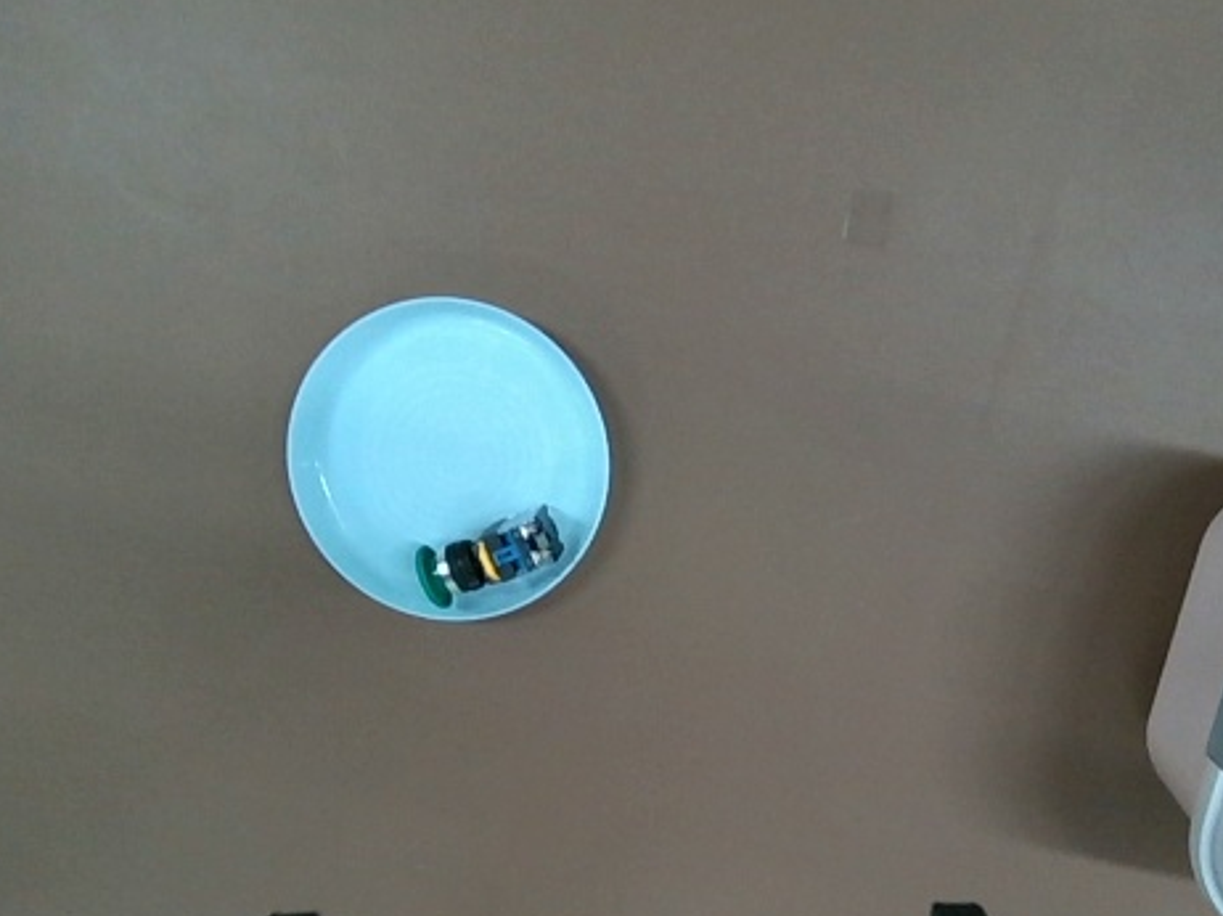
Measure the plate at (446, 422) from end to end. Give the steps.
True size ~ 18.5 cm
Opposite edges: (374, 312), (521, 606)
Size in the image = sqrt((521 - 374)**2 + (606 - 312)**2) = 329 px
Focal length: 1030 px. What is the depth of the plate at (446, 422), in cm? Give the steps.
Distance = focal length * true size / size in the image = 1030 * 18.5 / 329 = 57.9 cm
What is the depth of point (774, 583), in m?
0.607
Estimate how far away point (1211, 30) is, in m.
0.539
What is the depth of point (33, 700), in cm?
63.8
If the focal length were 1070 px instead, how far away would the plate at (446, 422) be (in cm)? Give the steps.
Distance = focal length * true size / size in the image = 1070 * 18.5 / 329 = 60.2 cm
